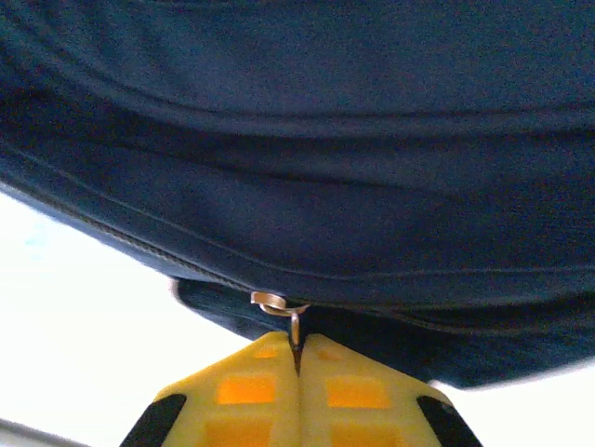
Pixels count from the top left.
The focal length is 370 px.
Tell me which of pixel column 398, row 402 and pixel column 52, row 282 is more distant from the lens. Answer in a sentence. -> Pixel column 52, row 282 is further.
Please report the distance between the lens and pixel column 568, row 400. I need it in cm. Tell me briefly. -> Estimated at 15.5 cm.
Depth-wise, pixel column 275, row 404 or pixel column 125, row 287: which comes first? Answer in a sentence. -> Pixel column 275, row 404 is closer to the camera.
Which of these two is further from the camera: pixel column 118, row 317, pixel column 299, row 401? Answer in a sentence. -> Pixel column 118, row 317 is further away.
Please estimate how far pixel column 52, row 282 lies from pixel column 125, row 287. I need it in cm. Tell me briefly. -> Straight line: 4.9 cm.
Measure the straight-line distance from pixel column 275, row 404 to pixel column 118, row 317. I need it in cm. Tell me briefly. -> About 17.3 cm.
